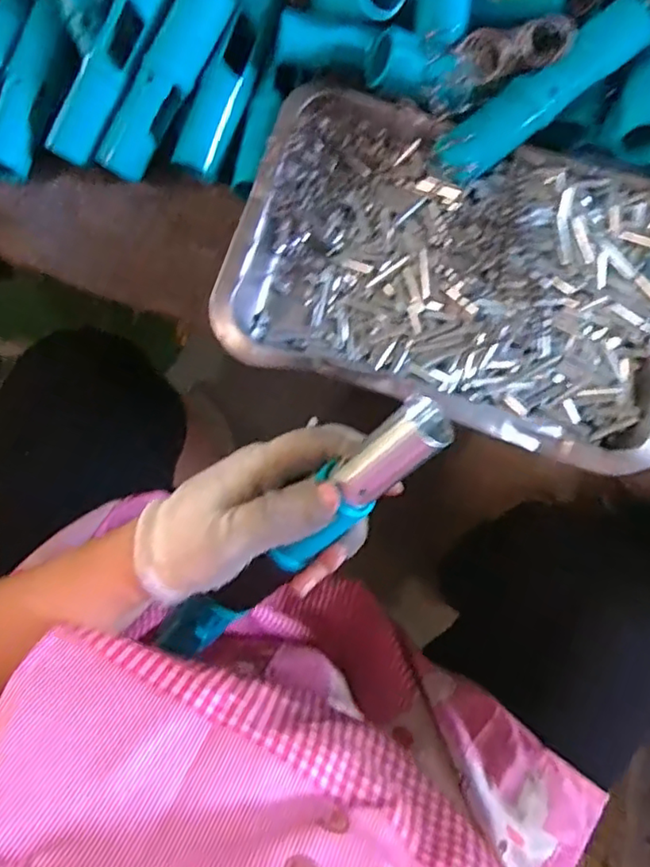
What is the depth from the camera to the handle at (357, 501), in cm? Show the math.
Edges: (164, 651), (439, 408)
Real span parallel to the image plane ≈ 18.3 cm
Span in the image = √((439 - 164)² + (651 - 408)²) = 367 px
Focal length ≈ 600 px
Depth = focal length × real span / span in the image = 600 × 18.3 / 367 = 29.9 cm
